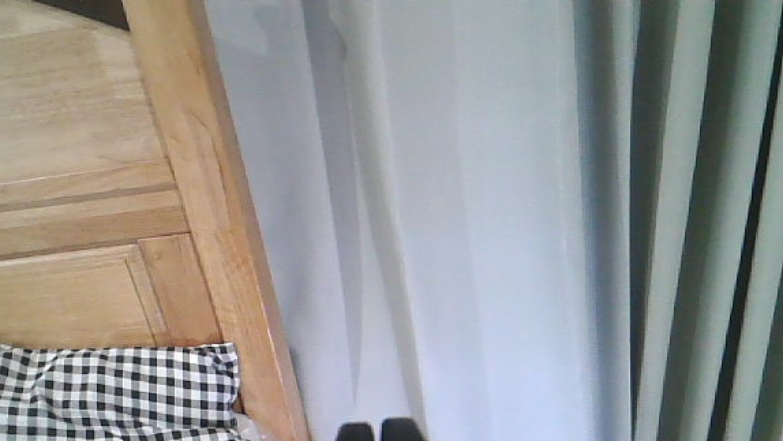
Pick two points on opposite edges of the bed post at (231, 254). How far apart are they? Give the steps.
Real size: about 7.5 cm
Edge pixels: (201, 262), (262, 247)
Size in pixels = sqrt((262 - 201)^2 + (262 - 247)^2) = 63 px
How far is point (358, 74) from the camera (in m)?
0.77
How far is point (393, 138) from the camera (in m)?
0.77
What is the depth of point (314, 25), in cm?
79.8
